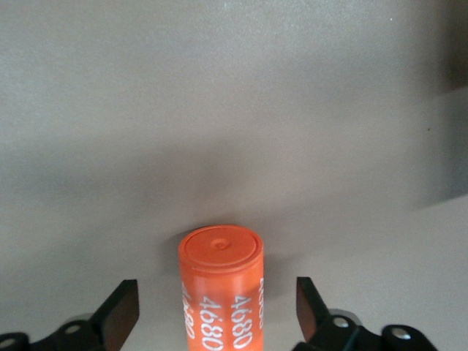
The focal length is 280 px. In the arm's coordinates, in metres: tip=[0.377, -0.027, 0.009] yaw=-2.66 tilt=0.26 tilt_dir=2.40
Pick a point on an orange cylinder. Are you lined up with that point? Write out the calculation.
Orange cylinder: at (220, 256)
Where the gripper would land: (218, 285)
Gap right in the picture ~ 0.002 m
Gap up in the picture ~ 0.027 m
Picture right, in the arm's axes = (cos(yaw), sin(yaw)) = (cos(-2.66), sin(-2.66)) = (-0.886, -0.463)
Picture up, in the arm's axes = (-sin(yaw), cos(yaw)) = (0.463, -0.886)
Move = gap right * picture right + gap up * picture up = 0.002 * (-0.886, -0.463) + 0.027 * (0.463, -0.886) = (0.011, -0.025) m
New position = tip + move = (0.377, -0.027) + (0.011, -0.025) = (0.388, -0.052) m
Length of the move = sqrt(0.011**2 + (-0.025)**2) = 0.027 m
Lined up (within 0.02 m)? 0.027 >= 0.02, so no
